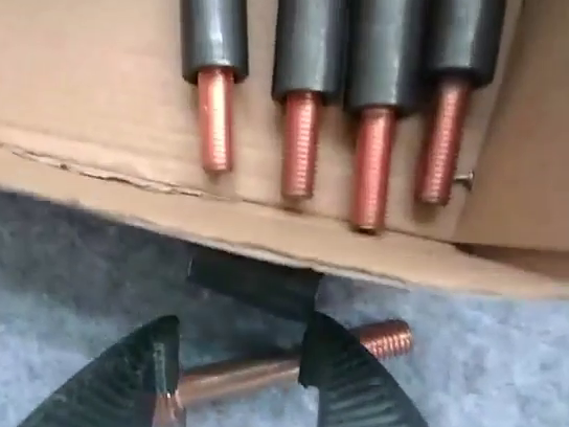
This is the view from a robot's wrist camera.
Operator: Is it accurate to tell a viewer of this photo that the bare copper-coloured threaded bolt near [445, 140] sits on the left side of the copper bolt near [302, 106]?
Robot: no
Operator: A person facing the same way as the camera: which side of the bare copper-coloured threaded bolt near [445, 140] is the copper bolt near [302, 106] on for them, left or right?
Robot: left
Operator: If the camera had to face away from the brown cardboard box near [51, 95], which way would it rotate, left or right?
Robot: right
